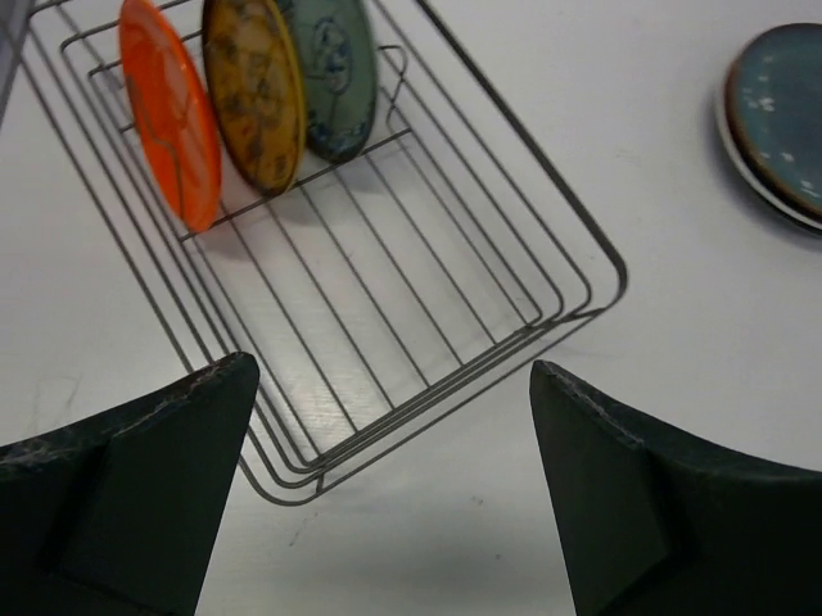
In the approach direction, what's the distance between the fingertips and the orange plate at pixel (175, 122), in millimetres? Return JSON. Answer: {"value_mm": 229}
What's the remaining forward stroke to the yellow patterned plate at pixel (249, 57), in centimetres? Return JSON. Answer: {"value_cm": 26.4}
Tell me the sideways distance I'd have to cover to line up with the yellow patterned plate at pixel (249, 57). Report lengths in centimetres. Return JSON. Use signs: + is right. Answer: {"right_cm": -10.5}
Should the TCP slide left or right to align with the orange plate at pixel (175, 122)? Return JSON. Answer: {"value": "left"}
